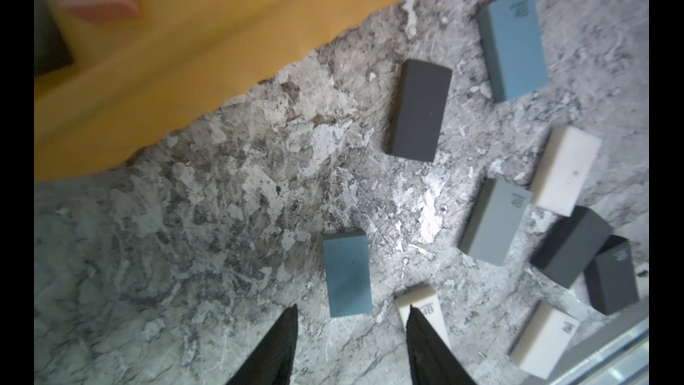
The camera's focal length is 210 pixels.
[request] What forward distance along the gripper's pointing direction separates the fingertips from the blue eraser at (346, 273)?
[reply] about 0.025 m
